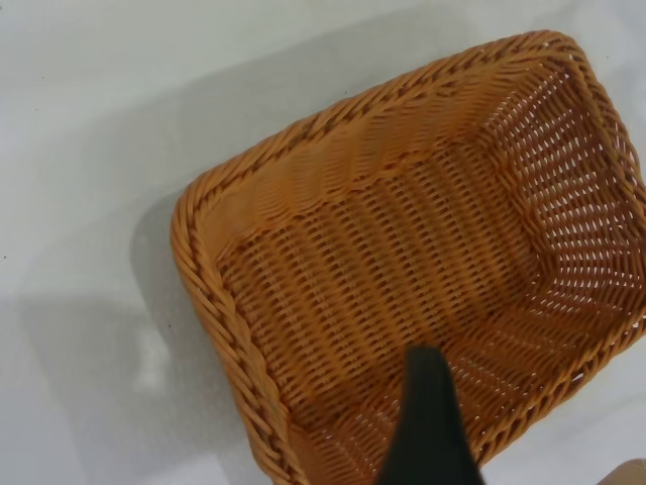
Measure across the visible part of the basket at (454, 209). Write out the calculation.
Actual size ≈ 20.6 cm
Opposite edges: (360, 95), (503, 448)
Apparent size = √((503 - 360)² + (448 - 95)²) = 381 px
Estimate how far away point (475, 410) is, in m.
0.362
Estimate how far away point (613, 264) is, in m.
0.412
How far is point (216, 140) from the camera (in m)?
0.390
